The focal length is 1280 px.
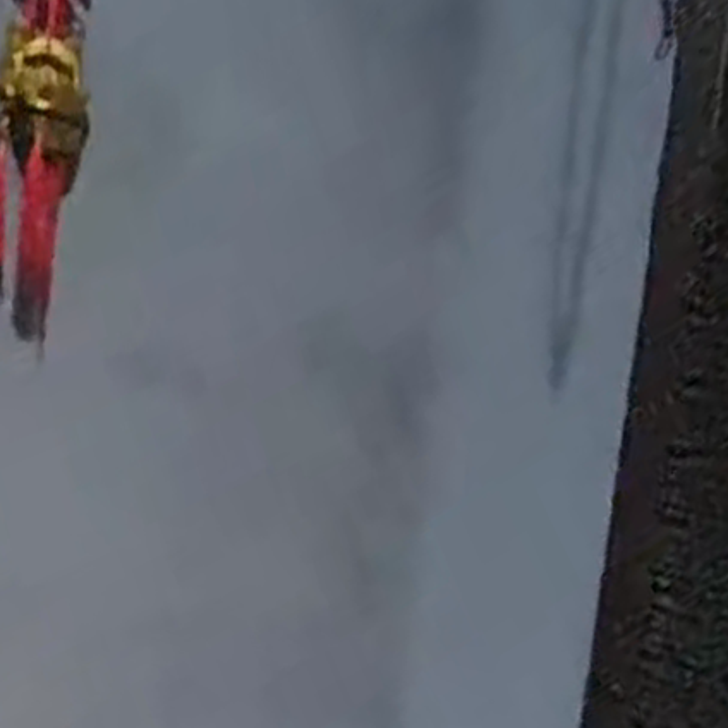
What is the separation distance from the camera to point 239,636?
1.439 m

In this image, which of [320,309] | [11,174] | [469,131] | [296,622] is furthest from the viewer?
[296,622]

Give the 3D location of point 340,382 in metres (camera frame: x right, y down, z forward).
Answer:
(-0.023, 0.018, 1.283)

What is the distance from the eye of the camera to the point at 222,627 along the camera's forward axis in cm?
144.3

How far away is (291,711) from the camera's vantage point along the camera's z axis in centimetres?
143.1

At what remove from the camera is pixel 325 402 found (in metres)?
1.298

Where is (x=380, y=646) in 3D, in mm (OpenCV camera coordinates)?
(17, 303, 1361)

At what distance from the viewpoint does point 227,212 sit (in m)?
1.330

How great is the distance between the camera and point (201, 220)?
1.336 m

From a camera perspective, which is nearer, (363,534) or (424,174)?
(424,174)

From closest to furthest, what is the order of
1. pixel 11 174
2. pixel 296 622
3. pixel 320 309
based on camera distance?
pixel 11 174
pixel 320 309
pixel 296 622

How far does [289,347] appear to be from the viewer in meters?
1.308

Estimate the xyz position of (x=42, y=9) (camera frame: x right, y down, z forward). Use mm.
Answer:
(-246, -271, 984)

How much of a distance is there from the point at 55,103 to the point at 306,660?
0.703 metres

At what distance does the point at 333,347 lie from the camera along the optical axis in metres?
1.277

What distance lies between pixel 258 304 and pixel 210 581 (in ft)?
1.087

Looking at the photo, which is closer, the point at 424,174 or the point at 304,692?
the point at 424,174

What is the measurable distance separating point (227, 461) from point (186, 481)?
0.200 ft

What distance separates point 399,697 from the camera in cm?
136.7

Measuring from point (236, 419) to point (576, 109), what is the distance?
1.662 feet

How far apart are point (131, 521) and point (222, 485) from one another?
123 mm

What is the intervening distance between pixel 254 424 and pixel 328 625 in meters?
0.235

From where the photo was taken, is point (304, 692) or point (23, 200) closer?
point (23, 200)
